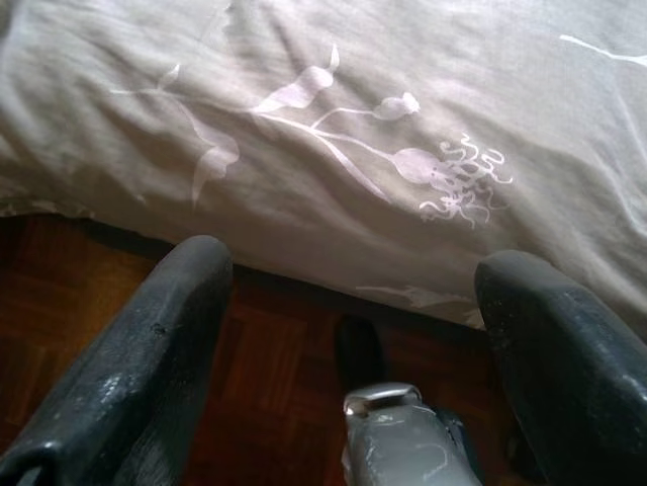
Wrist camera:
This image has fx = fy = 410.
[request] For this image, determine the depth of the pale printed flower sprig seen at (334, 141). Reply in plain English.
[reply] Looks like 235 millimetres.
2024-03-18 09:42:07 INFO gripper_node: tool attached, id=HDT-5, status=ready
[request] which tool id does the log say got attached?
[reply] The log says the attached tool id is HDT-5.
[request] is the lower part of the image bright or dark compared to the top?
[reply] darker, mostly in shadow
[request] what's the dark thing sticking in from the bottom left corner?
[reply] a black gripper finger
[request] Say which is more distant from the camera: point (278, 246) or point (544, 245). Reply in plain English.
[reply] Point (278, 246) sits farther back.
[request] Find the depth of point (216, 141). Reply in plain English.
[reply] Looks like 240 millimetres.
[request] Which is farther away in this picture, point (37, 60) or point (263, 343)? Reply in plain English.
[reply] point (263, 343)
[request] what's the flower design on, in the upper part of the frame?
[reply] wrinkled greyish fabric
